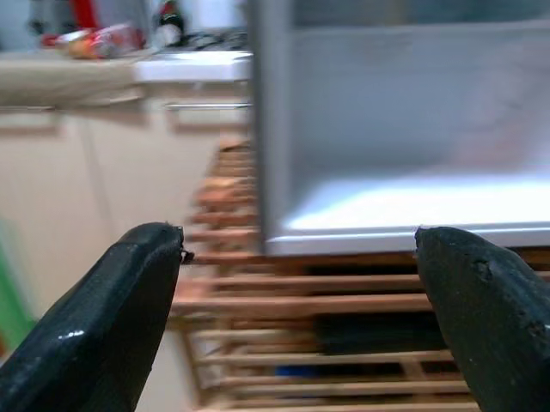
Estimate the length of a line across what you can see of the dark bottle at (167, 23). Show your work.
Actual size ≈ 7.6 cm
Edge pixels: (158, 23), (184, 23)
Apparent size = 184 - 158 = 26 px
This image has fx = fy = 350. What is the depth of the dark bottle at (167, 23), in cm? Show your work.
Depth = focal length * actual size / apparent size = 350 * 7.6 / 26 = 102.3 cm
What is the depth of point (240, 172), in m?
0.607
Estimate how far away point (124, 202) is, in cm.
83.6
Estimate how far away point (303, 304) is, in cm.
32.7
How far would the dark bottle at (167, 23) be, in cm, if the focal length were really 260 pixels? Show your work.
Depth = focal length * actual size / apparent size = 260 * 7.6 / 26 = 76.0 cm
